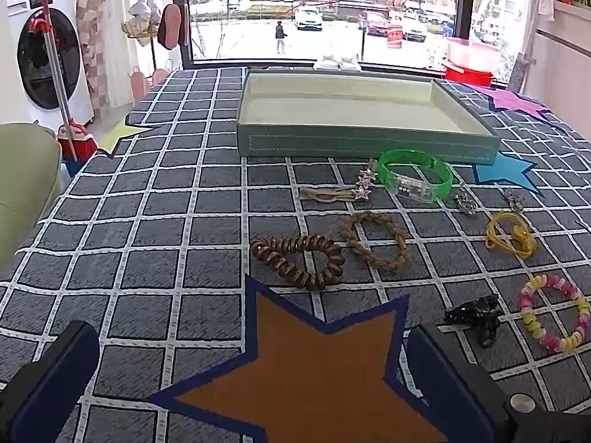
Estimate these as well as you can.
Q1. Which direction on screen, down or up, brings the brown coil at 271,252 to the green-rimmed tray at 291,112?
A1. Up

Q2. Destination is the brown coil at 271,252. Moving the green-rimmed tray at 291,112 there: closer to the camera or farther from the camera?
A2. Closer

Q3. Does the width of the brown coil at 271,252 fall short of 2 cm?
A3. No

